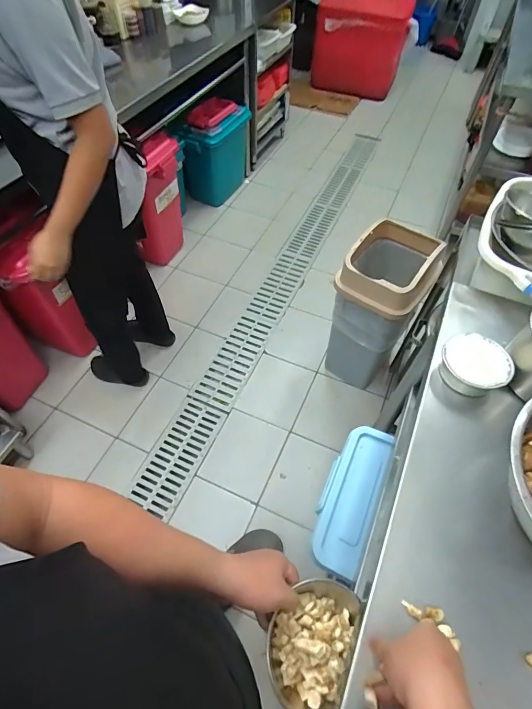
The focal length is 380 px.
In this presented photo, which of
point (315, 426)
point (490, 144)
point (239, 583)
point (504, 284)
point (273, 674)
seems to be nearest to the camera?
point (239, 583)

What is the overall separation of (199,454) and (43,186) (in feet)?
3.685

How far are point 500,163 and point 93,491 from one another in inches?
93.09

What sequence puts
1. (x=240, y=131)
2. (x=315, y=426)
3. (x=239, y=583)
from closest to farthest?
1. (x=239, y=583)
2. (x=315, y=426)
3. (x=240, y=131)

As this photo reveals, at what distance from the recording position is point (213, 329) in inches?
81.17

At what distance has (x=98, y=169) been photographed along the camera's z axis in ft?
3.403

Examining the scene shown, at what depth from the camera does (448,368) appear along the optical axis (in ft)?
2.258

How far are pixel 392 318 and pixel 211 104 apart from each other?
1907mm

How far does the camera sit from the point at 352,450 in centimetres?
110.4

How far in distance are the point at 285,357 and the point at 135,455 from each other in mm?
832

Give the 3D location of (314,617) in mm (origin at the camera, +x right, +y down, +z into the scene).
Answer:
(69, 377, 547)

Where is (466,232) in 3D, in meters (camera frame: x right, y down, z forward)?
(0.615, -0.374, 1.169)

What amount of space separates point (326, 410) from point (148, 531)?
1352 millimetres

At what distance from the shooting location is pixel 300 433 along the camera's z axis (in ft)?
5.477

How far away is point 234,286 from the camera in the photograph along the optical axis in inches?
89.04

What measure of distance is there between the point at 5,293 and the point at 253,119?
1863 millimetres

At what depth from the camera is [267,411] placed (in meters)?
1.753

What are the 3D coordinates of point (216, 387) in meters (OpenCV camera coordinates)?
(-0.241, 0.160, 1.838)

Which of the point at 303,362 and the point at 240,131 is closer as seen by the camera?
the point at 303,362

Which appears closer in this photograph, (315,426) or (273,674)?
(273,674)

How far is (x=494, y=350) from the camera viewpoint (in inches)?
27.00

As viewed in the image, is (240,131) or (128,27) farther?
(240,131)

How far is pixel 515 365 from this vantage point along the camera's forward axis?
0.669 meters
